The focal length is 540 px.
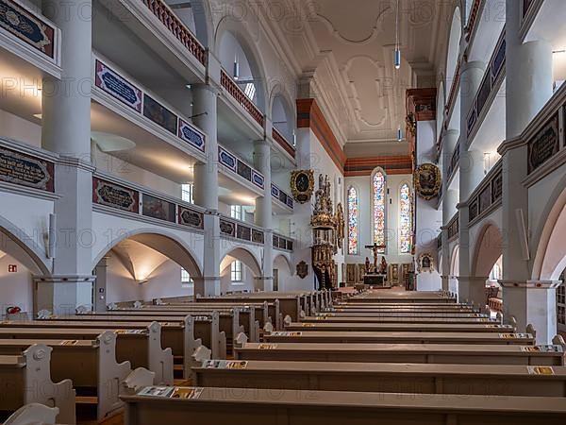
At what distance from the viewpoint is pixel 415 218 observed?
916 inches

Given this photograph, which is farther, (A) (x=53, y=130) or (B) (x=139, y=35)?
(B) (x=139, y=35)

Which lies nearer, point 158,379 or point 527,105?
point 158,379

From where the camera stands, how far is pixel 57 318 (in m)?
7.07

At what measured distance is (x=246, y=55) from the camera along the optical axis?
60.0ft

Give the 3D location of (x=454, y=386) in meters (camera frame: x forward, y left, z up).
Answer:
(3.35, -1.06, -1.08)

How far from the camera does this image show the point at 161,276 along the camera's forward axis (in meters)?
18.0

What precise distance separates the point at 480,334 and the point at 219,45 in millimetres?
12095

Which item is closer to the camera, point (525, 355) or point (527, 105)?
point (525, 355)

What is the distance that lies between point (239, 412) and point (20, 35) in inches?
285

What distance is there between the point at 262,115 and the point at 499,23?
10.0 m

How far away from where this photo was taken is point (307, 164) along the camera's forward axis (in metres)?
24.0

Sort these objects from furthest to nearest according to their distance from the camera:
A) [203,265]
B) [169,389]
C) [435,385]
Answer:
1. [203,265]
2. [435,385]
3. [169,389]

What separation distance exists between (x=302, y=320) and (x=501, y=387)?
3.82 m

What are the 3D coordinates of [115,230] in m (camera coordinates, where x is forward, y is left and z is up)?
(9.90, 3.06, -0.34)

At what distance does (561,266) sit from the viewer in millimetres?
6848

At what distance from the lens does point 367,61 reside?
2259 centimetres

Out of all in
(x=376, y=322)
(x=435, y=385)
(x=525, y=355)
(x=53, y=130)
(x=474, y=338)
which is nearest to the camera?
(x=435, y=385)

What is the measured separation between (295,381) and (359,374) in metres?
0.42

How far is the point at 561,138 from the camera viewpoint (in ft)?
17.9

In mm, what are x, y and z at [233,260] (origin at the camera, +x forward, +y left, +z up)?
(22156, 2029, -1951)

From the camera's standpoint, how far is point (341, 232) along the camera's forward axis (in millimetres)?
30562

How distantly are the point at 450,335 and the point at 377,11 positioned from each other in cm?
1553
